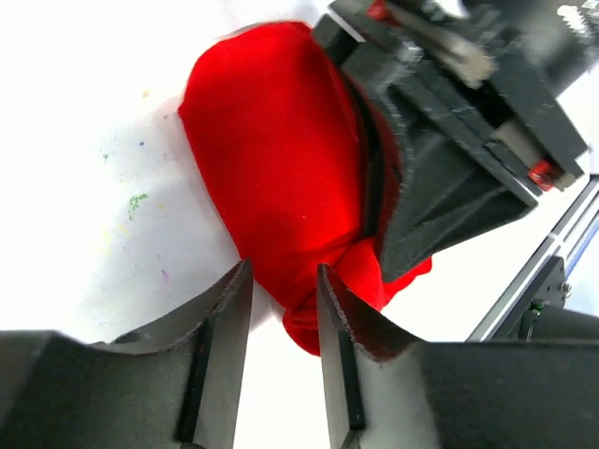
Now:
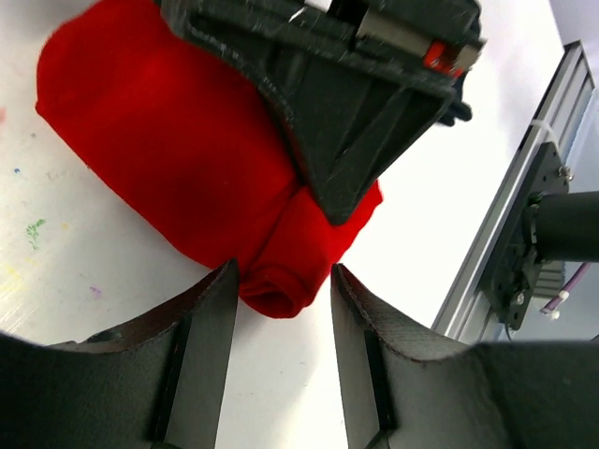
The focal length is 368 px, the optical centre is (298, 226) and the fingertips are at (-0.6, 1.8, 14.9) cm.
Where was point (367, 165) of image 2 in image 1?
[433, 239]
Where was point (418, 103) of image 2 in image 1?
[501, 202]
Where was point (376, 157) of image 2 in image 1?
[444, 235]
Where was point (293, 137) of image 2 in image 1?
[394, 199]
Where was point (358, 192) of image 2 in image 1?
[416, 260]
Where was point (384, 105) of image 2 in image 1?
[480, 196]
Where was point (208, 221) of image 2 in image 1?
[279, 242]
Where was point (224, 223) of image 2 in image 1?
[293, 248]
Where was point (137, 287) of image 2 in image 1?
[198, 282]
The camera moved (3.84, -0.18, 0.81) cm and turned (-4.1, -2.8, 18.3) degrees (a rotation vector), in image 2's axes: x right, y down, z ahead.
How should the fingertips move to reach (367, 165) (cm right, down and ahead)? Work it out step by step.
Match in image 1: (433, 239)
Lens distortion: small
Corrected for the turn = (433, 239) rotated by (4.1, 2.8, -18.3) degrees = (447, 166)
Parallax in x = 447 - 367 = 80 px
Pixels from centre = 447 - 298 = 149 px
Depth = (focal length · move right - pixels from centre · move ahead) / parallax = (368 · 3.84 - 149 · 0.81) / 80 = (1413.12 - 120.69) / 80 = 1292.43 / 80 = 16.2 cm
Right of the camera = (x - centre x) · depth / focal length = (367 - 298) · 16.2 / 368 = 3.0 cm
Down from the camera = (y - centre y) · depth / focal length = (165 - 226) · 16.2 / 368 = -2.7 cm
Offset = (right, down, depth) - fingertips = (3.0, -2.7, 16.2) - (-0.6, 1.8, 14.9) = (3.6, -4.5, 1.3) cm
Would the fingertips close on that exact spot? no
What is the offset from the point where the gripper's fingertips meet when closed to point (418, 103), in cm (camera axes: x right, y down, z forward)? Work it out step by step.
Match in image 1: (501, 202)
Lens distortion: small
Corrected for the turn = (501, 202) rotated by (4.1, 2.8, -18.3) degrees = (505, 106)
Parallax in x = 505 - 418 = 87 px
Pixels from centre = 505 - 298 = 207 px
Depth = (focal length · move right - pixels from centre · move ahead) / parallax = (368 · 3.84 - 207 · 0.81) / 87 = (1413.12 - 167.67) / 87 = 1245.45 / 87 = 14.3 cm
Right of the camera = (x - centre x) · depth / focal length = (418 - 298) · 14.3 / 368 = 4.7 cm
Down from the camera = (y - centre y) · depth / focal length = (103 - 226) · 14.3 / 368 = -4.8 cm
Offset = (right, down, depth) - fingertips = (4.7, -4.8, 14.3) - (-0.6, 1.8, 14.9) = (5.3, -6.6, -0.6) cm
Would the fingertips close on that exact spot? no
